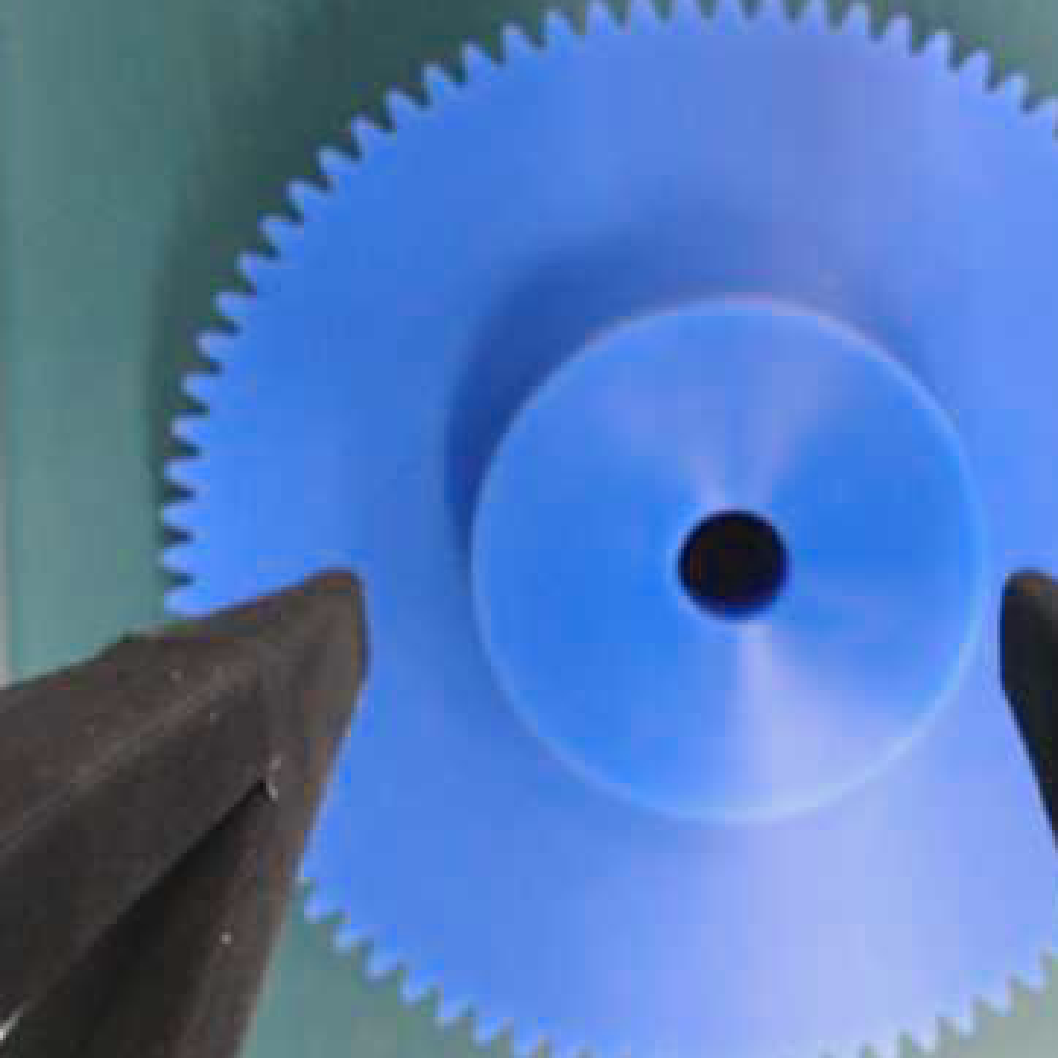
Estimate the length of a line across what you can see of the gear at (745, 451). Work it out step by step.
Real size: about 11.5 cm
Edges: (439, 1004), (961, 63)
Apparent size = sqrt((961 - 439)^2 + (1004 - 63)^2) = 1076 px
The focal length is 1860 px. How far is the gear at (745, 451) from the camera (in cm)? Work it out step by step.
Depth = focal length * real size / apparent size = 1860 * 11.5 / 1076 = 19.9 cm
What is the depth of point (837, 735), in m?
0.189
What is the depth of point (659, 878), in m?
0.200
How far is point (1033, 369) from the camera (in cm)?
19.9
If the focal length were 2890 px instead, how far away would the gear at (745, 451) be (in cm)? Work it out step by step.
Depth = focal length * real size / apparent size = 2890 * 11.5 / 1076 = 30.9 cm
